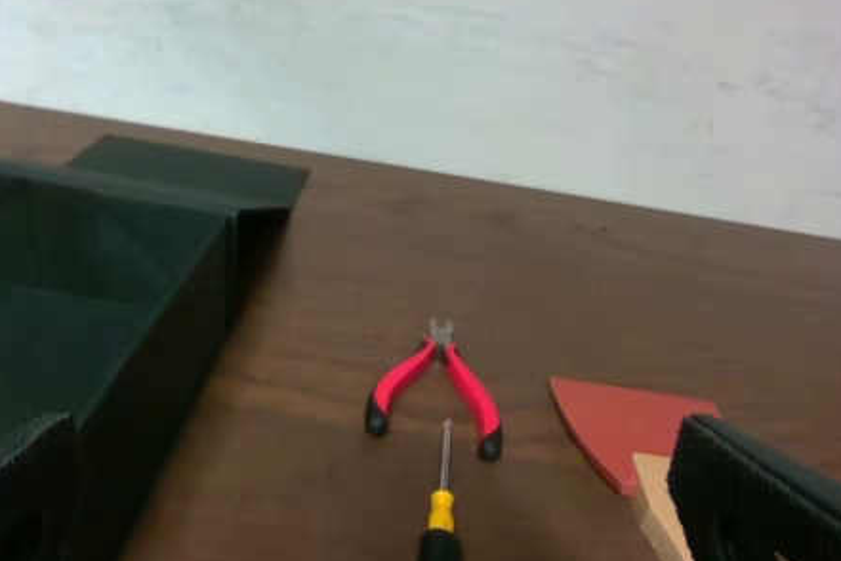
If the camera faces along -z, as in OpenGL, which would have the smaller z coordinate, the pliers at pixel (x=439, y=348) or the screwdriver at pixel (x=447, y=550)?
the pliers
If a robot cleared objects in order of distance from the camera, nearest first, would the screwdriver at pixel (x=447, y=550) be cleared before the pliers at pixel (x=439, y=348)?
yes
